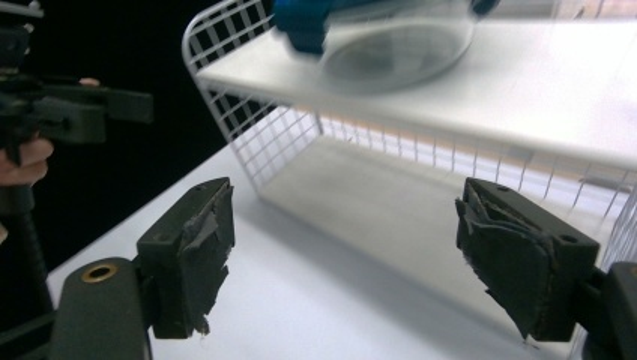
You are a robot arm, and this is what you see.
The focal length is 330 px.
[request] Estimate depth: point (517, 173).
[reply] about 14.9 inches
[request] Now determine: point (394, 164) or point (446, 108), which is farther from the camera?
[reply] point (394, 164)
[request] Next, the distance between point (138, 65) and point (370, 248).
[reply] about 25.4 inches
